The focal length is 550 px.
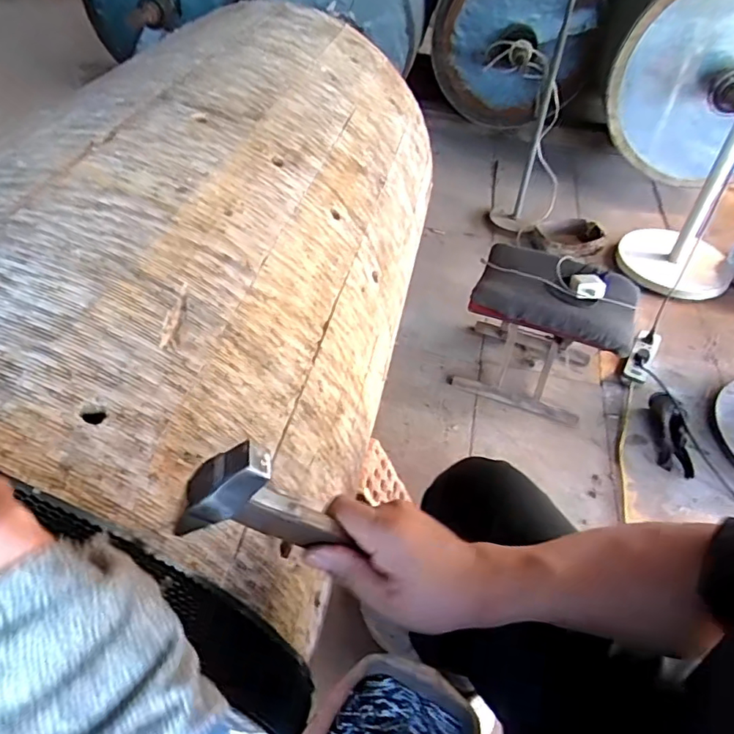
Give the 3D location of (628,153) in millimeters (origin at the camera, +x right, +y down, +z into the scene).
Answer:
(851, -696, 1797)

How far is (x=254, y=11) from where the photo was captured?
901mm

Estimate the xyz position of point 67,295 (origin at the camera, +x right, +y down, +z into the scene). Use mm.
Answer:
(-217, -52, 400)

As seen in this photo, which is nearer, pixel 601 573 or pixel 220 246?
pixel 601 573

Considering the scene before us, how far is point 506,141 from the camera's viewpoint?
6.929 feet

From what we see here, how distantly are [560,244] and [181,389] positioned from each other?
1491 millimetres

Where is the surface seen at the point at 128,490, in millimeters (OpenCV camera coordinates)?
(-151, 78, 348)

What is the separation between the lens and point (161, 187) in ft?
1.68

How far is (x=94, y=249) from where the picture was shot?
0.44 meters

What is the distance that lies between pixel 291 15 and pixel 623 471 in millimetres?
1064

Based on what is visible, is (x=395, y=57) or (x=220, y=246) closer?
(x=220, y=246)

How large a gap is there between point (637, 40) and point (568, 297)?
1.01 m

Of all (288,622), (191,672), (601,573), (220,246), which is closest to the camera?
(191,672)

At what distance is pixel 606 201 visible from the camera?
2119 millimetres

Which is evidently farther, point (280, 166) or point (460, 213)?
point (460, 213)

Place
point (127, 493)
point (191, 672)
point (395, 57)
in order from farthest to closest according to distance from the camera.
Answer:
point (395, 57)
point (127, 493)
point (191, 672)

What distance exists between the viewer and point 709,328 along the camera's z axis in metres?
1.47

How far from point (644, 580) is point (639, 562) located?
0.01m

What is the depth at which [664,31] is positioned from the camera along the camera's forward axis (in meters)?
1.57

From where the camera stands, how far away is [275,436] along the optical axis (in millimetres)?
458

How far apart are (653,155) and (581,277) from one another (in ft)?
3.05

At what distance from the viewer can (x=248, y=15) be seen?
88.8 centimetres

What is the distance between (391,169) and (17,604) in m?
0.76
